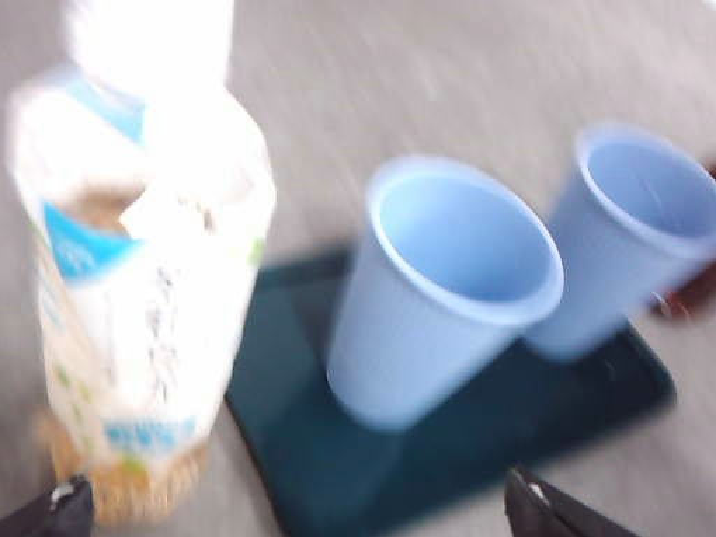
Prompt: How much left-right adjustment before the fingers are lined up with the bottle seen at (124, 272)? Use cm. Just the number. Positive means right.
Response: -4.3

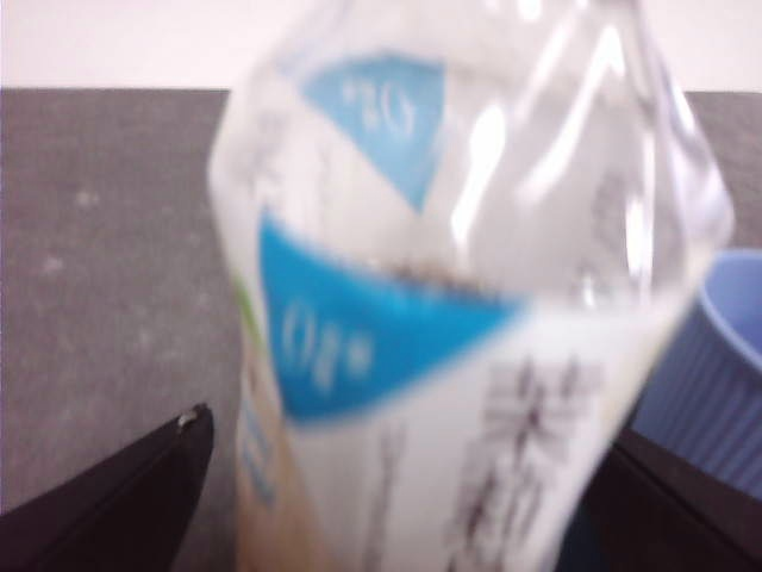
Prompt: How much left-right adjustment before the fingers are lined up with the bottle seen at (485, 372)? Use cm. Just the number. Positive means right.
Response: 1.1

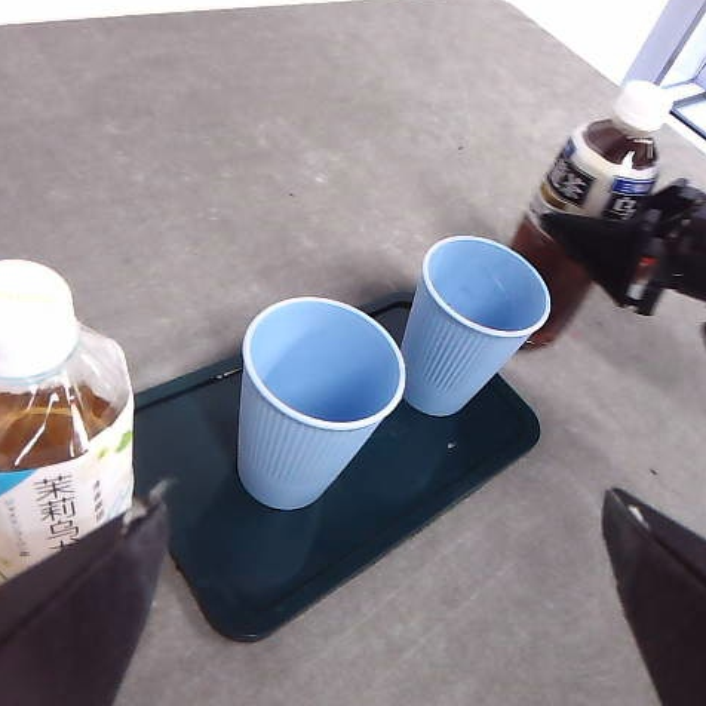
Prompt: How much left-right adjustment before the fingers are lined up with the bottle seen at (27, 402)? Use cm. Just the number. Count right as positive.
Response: -10.8

